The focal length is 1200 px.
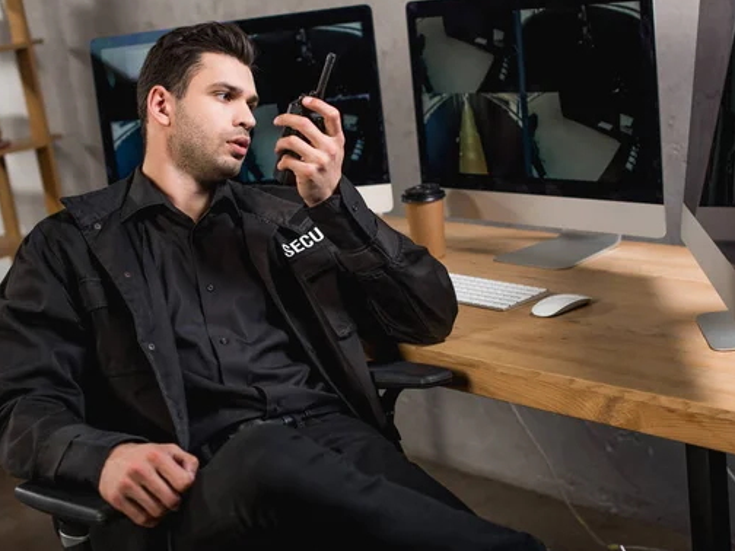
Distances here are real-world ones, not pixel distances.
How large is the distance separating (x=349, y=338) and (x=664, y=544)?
1115 millimetres

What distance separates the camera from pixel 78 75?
13.4ft

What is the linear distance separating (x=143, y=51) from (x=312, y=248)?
96 cm

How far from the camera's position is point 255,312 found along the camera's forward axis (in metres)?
2.12

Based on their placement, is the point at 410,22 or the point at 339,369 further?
the point at 410,22

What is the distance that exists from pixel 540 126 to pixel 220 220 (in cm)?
66

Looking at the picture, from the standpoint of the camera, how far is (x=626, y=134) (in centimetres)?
222

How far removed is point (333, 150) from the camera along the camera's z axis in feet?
6.39

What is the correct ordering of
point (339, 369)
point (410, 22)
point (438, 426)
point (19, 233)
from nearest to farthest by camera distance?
point (339, 369), point (410, 22), point (438, 426), point (19, 233)

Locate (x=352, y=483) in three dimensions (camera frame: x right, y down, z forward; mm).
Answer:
(-21, 279, 1606)

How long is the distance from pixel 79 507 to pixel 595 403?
2.43 ft

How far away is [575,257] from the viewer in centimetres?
241

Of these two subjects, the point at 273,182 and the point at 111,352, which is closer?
the point at 111,352

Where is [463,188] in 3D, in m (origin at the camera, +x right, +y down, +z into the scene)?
(0.20, -0.18, 2.54)

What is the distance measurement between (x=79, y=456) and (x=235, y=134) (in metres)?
0.67

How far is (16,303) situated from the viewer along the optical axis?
1.98 metres

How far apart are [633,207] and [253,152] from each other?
93cm

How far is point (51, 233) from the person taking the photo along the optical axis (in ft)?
6.80

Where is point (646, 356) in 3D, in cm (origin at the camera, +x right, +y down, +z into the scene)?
(43, 12, 183)

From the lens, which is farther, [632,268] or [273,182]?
[273,182]

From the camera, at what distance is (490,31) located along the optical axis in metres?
2.39

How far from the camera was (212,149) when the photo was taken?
2146mm

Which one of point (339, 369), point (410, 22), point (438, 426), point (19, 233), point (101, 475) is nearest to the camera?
point (101, 475)
